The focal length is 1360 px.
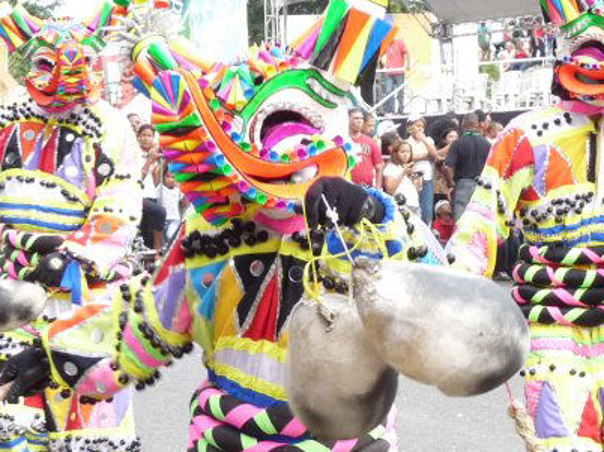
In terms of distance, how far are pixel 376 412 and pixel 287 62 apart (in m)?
0.89

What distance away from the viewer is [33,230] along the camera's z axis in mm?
5620

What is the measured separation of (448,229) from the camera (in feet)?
53.6

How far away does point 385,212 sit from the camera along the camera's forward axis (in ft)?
8.27

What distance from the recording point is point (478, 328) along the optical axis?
195 centimetres

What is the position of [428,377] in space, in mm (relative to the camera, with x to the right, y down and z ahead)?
(184, 220, 1952)

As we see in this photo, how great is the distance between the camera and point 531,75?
25214 millimetres

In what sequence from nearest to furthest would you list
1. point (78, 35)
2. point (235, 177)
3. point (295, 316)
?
point (295, 316), point (235, 177), point (78, 35)

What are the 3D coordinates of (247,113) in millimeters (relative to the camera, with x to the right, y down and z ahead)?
(-109, -225, 2740)

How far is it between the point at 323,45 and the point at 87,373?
3.02ft

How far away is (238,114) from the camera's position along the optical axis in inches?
108

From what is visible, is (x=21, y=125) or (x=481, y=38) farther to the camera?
(x=481, y=38)

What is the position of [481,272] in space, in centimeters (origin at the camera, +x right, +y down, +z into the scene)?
(54, 14, 405)

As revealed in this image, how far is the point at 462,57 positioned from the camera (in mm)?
28050

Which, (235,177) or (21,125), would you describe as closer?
(235,177)

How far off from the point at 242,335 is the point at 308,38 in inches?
24.7

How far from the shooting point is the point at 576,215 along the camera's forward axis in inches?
165

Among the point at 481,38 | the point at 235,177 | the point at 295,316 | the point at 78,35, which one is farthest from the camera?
the point at 481,38

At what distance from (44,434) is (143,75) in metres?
3.35

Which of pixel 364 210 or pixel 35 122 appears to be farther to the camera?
pixel 35 122

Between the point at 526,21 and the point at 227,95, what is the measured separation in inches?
1055

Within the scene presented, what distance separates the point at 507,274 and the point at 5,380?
13330 mm

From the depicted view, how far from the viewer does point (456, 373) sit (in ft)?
6.36
